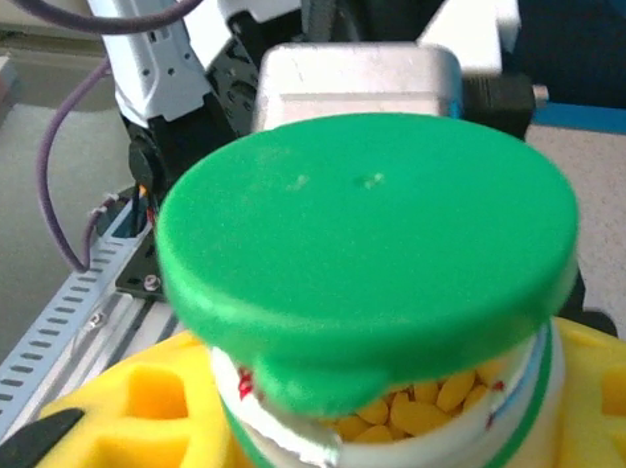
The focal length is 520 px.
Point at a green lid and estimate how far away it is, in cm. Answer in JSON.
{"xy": [356, 255], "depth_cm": 4.7}
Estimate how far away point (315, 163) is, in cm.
6.1
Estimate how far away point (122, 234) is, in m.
0.52
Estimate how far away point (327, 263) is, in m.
0.05
